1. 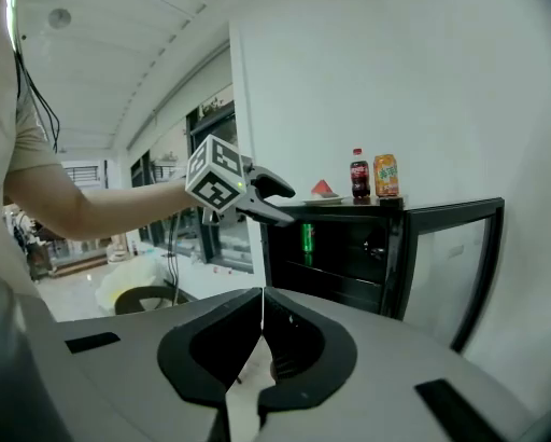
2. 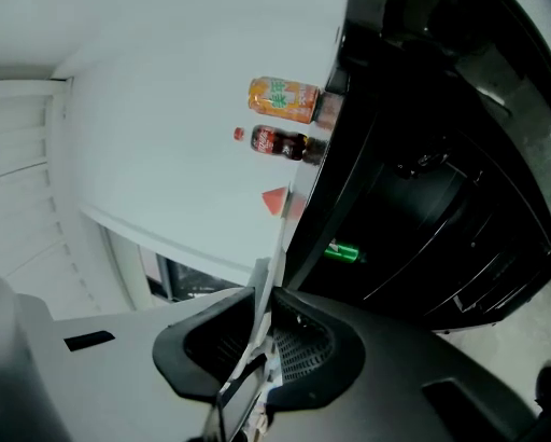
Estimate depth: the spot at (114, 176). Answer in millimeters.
537 mm.
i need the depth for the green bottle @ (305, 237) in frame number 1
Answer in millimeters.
544 mm.
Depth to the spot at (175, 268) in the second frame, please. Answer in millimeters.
1192 mm.
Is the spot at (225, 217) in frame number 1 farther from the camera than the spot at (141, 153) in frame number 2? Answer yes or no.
No.
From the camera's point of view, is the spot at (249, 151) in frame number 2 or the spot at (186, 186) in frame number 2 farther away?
The spot at (186, 186) in frame number 2.
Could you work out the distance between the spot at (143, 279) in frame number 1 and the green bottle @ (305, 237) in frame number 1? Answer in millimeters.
1918 mm.
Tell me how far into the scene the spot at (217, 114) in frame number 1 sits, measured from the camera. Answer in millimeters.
1220 mm.
